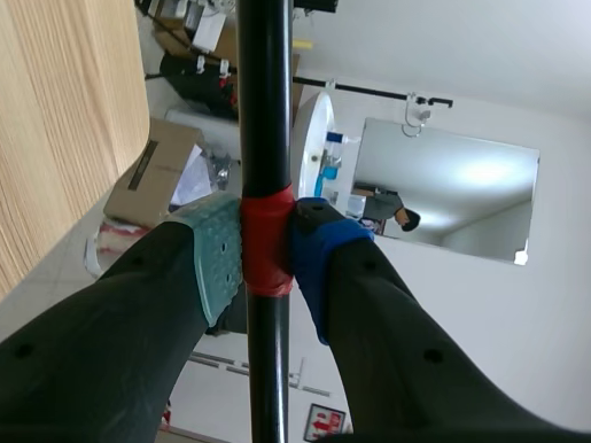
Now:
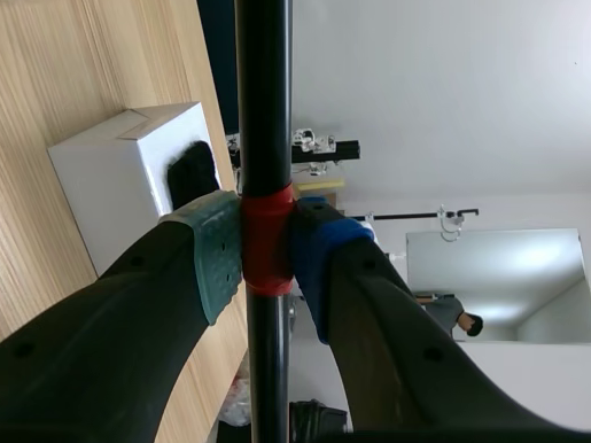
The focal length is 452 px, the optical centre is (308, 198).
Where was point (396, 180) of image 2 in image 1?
[369, 55]
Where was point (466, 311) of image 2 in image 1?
[405, 207]
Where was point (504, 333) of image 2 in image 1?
[433, 237]
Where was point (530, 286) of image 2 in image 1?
[476, 198]
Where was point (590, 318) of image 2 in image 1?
[522, 240]
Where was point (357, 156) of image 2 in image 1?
[332, 9]
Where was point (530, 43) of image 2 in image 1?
out of view
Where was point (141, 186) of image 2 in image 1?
out of view
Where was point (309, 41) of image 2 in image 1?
out of view
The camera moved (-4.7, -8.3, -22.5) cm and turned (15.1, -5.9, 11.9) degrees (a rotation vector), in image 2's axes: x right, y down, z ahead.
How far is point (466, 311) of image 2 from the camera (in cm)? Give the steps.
Match in image 1: (405, 207)
Lens distortion: small
Without the rotation = (405, 207) rotated by (-15.1, 5.9, -11.9) degrees = (472, 304)
Parallax in y = 304 - 311 = -7 px, too small to triangulate
Depth by eye ~ 241.7 cm
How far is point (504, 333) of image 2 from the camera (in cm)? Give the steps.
Match in image 1: (433, 237)
Lens distortion: small
Without the rotation = (433, 237) rotated by (-15.1, 5.9, -11.9) degrees = (512, 331)
Parallax in x = 512 - 504 = 8 px, too small to triangulate
Depth by eye ~ 232.6 cm
